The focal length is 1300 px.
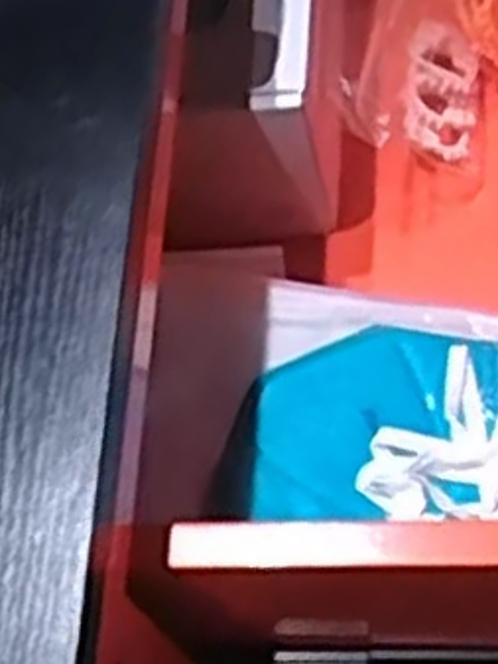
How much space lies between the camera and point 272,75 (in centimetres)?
51.4

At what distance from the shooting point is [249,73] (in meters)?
0.515

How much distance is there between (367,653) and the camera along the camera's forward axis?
0.465m

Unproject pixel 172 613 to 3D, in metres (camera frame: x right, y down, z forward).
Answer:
(-0.024, 0.089, 0.412)

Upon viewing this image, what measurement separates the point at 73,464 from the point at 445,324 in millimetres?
198

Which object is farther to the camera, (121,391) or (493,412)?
(493,412)

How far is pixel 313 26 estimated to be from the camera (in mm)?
536

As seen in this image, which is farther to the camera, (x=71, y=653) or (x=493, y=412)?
(x=493, y=412)

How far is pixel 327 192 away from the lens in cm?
56.4

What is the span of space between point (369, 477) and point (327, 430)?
0.024 m

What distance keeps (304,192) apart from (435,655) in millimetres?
203

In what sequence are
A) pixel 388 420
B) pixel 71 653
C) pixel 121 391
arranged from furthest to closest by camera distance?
pixel 388 420 > pixel 121 391 > pixel 71 653

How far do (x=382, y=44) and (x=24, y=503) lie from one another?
12.21 inches

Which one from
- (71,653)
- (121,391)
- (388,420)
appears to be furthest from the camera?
(388,420)

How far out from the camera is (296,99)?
19.94 inches

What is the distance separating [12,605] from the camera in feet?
1.131

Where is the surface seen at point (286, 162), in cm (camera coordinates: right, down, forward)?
(1.6, -7.0, 53.8)

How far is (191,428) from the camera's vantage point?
47.3 centimetres

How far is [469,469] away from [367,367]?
0.055 m

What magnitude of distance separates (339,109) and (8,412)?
23.6 cm

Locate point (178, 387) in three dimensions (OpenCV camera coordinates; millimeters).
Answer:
(-25, 20, 480)

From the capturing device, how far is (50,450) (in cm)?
36.4
